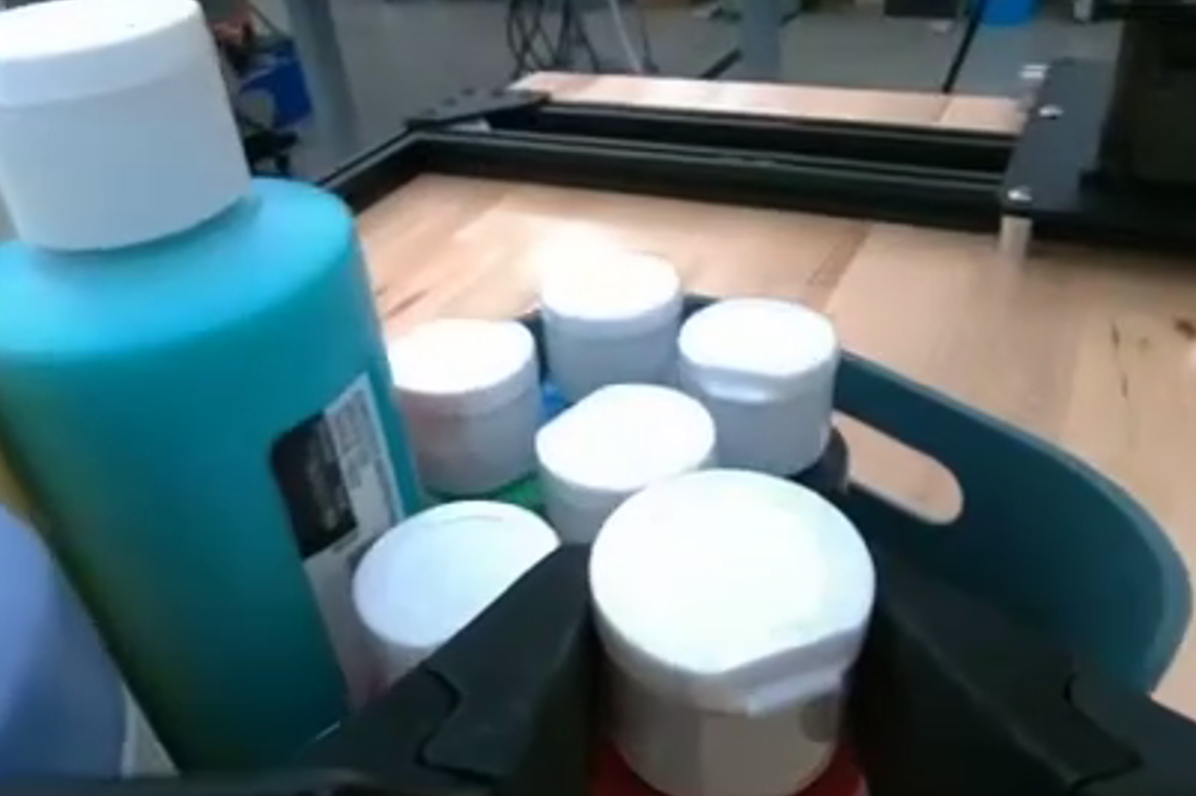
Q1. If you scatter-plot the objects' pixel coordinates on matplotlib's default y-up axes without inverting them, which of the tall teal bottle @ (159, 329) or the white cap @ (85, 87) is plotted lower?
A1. the white cap

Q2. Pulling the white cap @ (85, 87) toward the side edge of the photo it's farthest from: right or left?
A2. right

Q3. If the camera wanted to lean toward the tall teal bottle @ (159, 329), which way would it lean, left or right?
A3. left

